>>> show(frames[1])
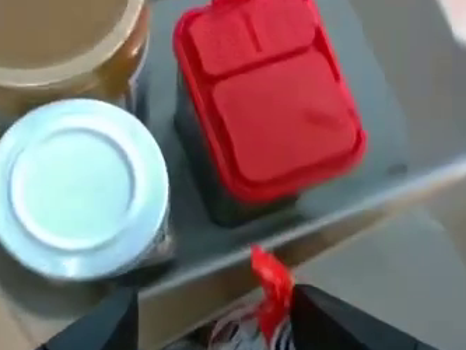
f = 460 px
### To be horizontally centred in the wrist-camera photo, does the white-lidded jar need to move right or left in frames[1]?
Right

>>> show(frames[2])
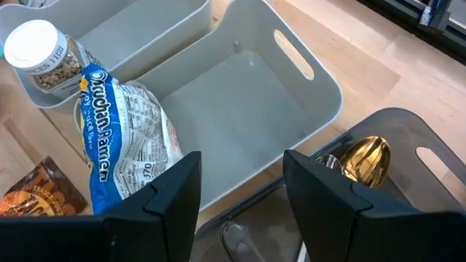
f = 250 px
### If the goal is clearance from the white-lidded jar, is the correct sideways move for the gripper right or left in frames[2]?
Right

